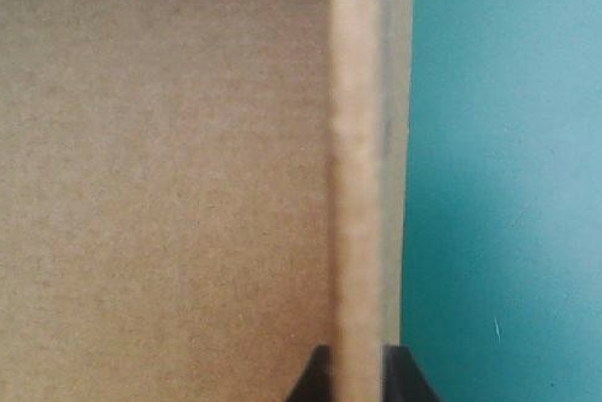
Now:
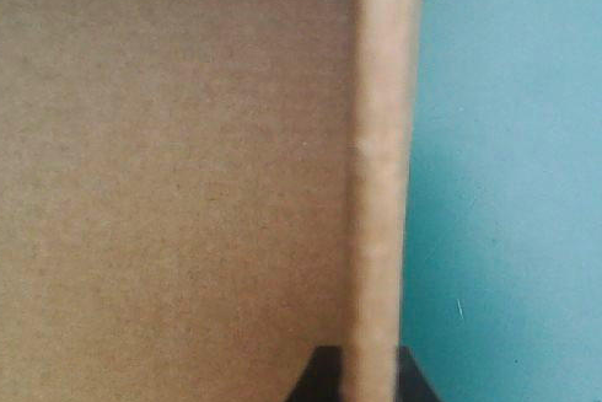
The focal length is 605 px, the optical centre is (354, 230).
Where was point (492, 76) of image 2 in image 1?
[535, 98]
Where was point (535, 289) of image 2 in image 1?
[574, 312]
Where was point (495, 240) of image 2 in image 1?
[535, 261]
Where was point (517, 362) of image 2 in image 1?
[554, 385]
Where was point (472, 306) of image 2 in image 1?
[509, 326]
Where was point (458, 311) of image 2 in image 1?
[495, 331]
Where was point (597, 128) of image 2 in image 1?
out of view
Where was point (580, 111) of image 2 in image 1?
out of view
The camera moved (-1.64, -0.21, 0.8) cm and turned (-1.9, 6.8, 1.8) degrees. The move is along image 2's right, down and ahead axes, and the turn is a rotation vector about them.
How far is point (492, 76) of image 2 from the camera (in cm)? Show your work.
Match in image 1: (535, 98)
Lens distortion: small
Without the rotation = (535, 98) rotated by (1.9, -6.8, -1.8) degrees = (456, 76)
Disparity in x = 456 - 492 = -36 px
Pixels from centre = 456 - 354 = 102 px
Depth = (focal length * move right - pixels from centre * move ahead) / disparity = (605 * (-1.64) - 102 * 0.8) / (-36) = (-992.2 - 81.6) / (-36) = -1073.8 / (-36) = 29.8 cm
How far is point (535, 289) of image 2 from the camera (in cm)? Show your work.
Match in image 1: (574, 312)
Lens distortion: small
Without the rotation = (574, 312) rotated by (1.9, -6.8, -1.8) degrees = (497, 284)
Disparity in x = 497 - 535 = -38 px
Pixels from centre = 497 - 354 = 143 px
Depth = (focal length * move right - pixels from centre * move ahead) / disparity = (605 * (-1.64) - 143 * 0.8) / (-38) = (-992.2 - 114.4) / (-38) = -1106.6 / (-38) = 29.1 cm
